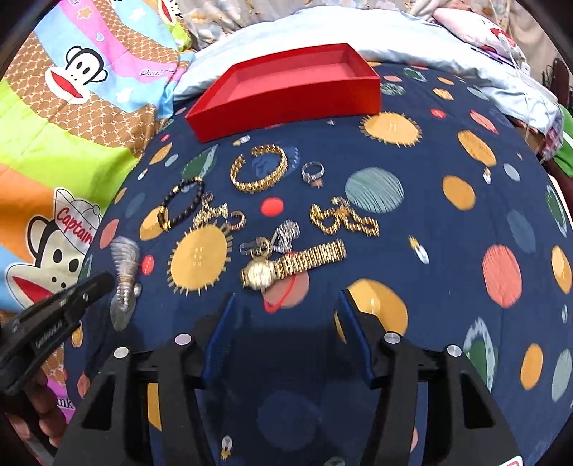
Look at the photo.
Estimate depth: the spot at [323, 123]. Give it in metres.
approx. 0.228 m

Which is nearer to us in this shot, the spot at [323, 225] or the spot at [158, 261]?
the spot at [323, 225]

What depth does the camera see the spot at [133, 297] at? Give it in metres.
approx. 0.178 m

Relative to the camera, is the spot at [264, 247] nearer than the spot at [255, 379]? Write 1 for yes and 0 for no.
0

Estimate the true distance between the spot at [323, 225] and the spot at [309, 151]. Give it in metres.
approx. 0.089 m

